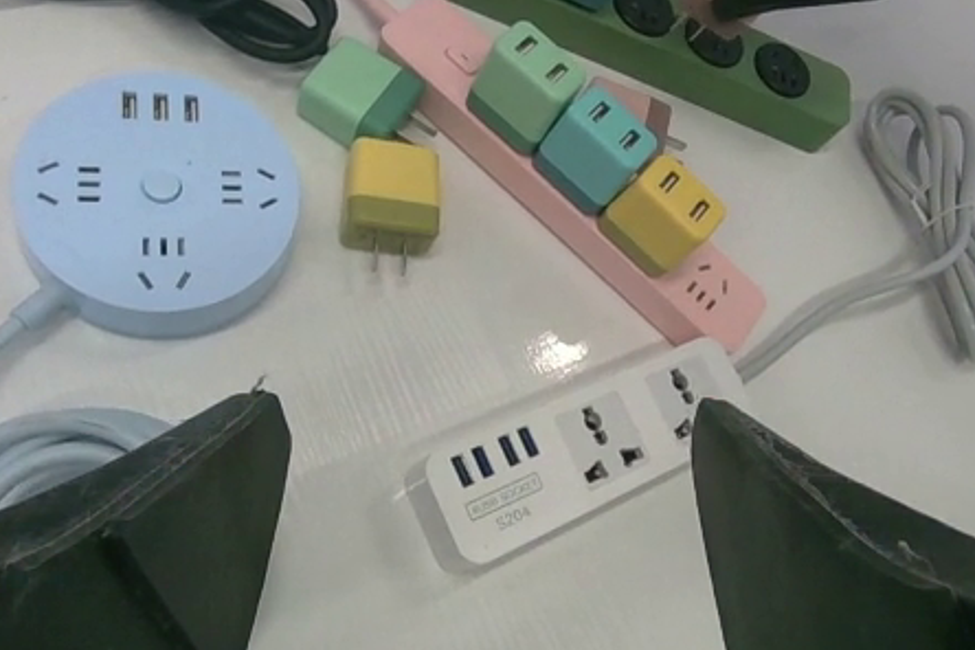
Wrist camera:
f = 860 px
Laying a cloth over one half of the frame, right or left, which half leaves the green power strip at pixel x=754, y=77 covered?
right
Imagine arms parked at each side of the frame. Which arm, right or left, would need to stretch more to reach the green power strip at pixel x=754, y=77?
left
Tearing strips off a print of this image starting at its top, which of the white power strip at pixel x=510, y=477 or the green power strip at pixel x=754, y=77 is torn away first?
the green power strip
Someone facing the camera is told to glance toward the round blue socket. With 12 o'clock straight ahead, should they glance nearer 9 o'clock or 3 o'clock?
3 o'clock
Suppose the robot spins its wrist half a turn around the camera's viewing axis. Would the round blue socket then appear right or left of the white power strip at pixel x=510, y=477?
right
